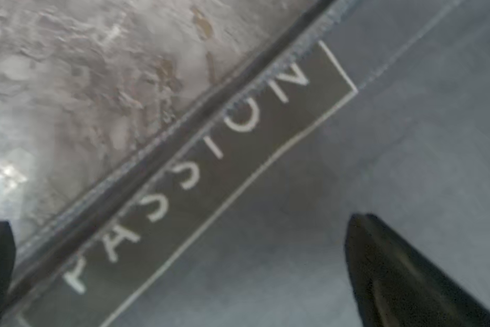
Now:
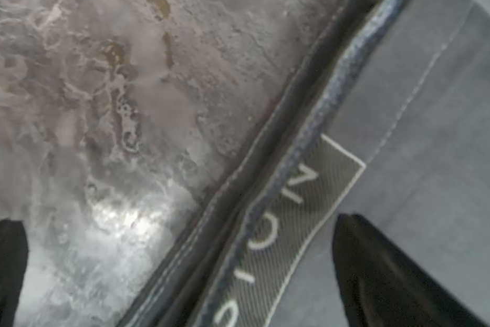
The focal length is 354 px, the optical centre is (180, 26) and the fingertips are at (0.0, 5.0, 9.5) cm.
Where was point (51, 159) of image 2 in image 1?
[106, 160]
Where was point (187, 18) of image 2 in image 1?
[227, 39]
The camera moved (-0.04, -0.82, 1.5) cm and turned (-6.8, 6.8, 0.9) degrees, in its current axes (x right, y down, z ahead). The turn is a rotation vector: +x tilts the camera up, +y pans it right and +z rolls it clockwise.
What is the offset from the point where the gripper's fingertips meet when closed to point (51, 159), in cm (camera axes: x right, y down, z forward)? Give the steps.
Match in image 1: (106, 160)
Lens distortion: small
With the camera's turn undone = (106, 160) rotated by (6.8, -6.8, -0.9) degrees = (66, 119)
Parallax in y = 119 − 159 = -40 px
Pixels from centre = 119 − 26 = 93 px
Depth = (focal length × move down − pixels from centre × move ahead) / parallax = (354 × (-0.82) − 93 × 1.5) / (-40) = (-290.28 − 139.5) / (-40) = -429.78 / (-40) = 10.7 cm
Right of the camera ≈ -3.9 cm
Down from the camera ≈ 3.8 cm
Offset = (right, down, depth) − fingertips = (-3.9, 3.8, 10.7) − (0.0, 5.0, 9.5) = (-3.9, -1.2, 1.2) cm
Would the fingertips close on that exact spot? no
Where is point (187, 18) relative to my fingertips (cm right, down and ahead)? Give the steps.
Match in image 1: (227, 39)
Lens distortion: small
With the camera's turn undone = (227, 39) rotated by (6.8, -6.8, -0.9) degrees = (185, -3)
Parallax in y = -3 − 18 = -21 px
Pixels from centre = -3 − 26 = -29 px
Depth = (focal length × move down − pixels from centre × move ahead) / parallax = (354 × (-0.82) − (-29) × 1.5) / (-21) = (-290.28 − (-43.5)) / (-21) = -246.78 / (-21) = 11.8 cm
Right of the camera = (x − centre x) × depth / focal length = (187 − 180) × 11.8 / 354 = 0.2 cm
Down from the camera = (y − centre y) × depth / focal length = (18 − 26) × 11.8 / 354 = -0.3 cm
Offset = (right, down, depth) − fingertips = (0.2, -0.3, 11.8) − (0.0, 5.0, 9.5) = (0.2, -5.3, 2.3) cm
Would the fingertips close on that exact spot? no
